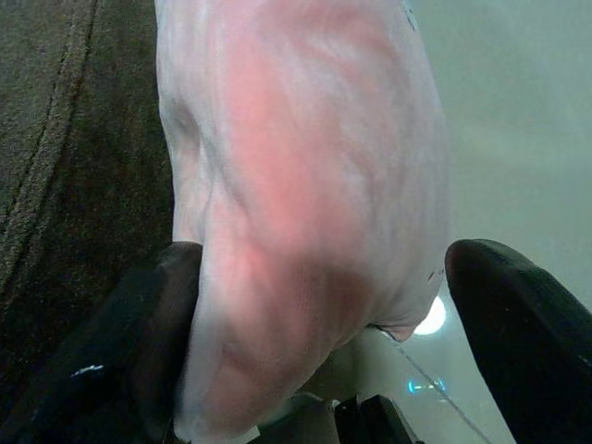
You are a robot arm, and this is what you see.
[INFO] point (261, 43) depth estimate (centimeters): 7.8
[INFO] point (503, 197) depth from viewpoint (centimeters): 41.9
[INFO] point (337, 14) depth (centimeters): 8.4
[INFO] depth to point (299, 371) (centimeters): 8.1
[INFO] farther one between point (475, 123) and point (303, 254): point (475, 123)
